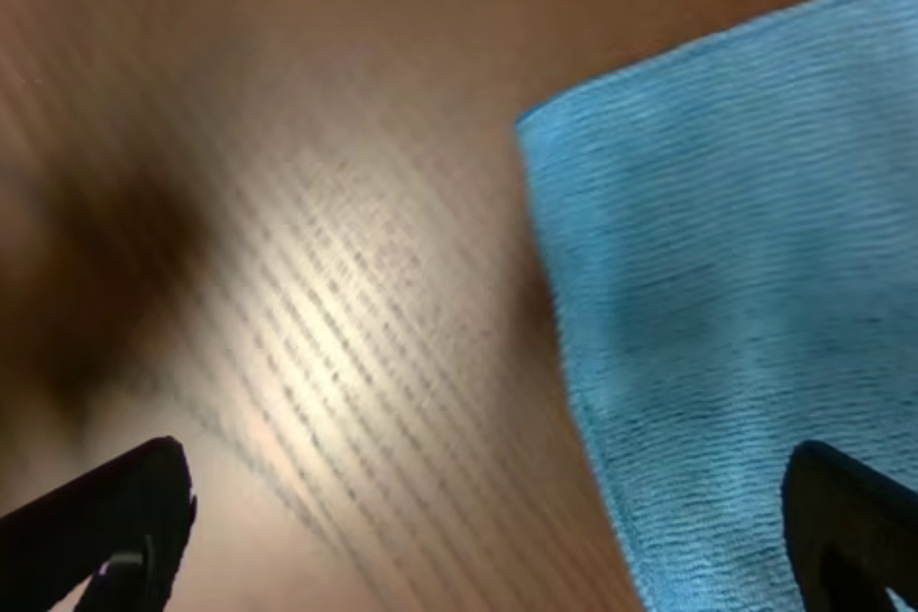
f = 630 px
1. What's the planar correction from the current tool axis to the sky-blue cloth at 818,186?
right: 7.4 centimetres / up: 2.9 centimetres
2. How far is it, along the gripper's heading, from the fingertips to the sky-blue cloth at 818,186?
6.0 centimetres
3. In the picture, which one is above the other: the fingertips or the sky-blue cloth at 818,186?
the sky-blue cloth at 818,186
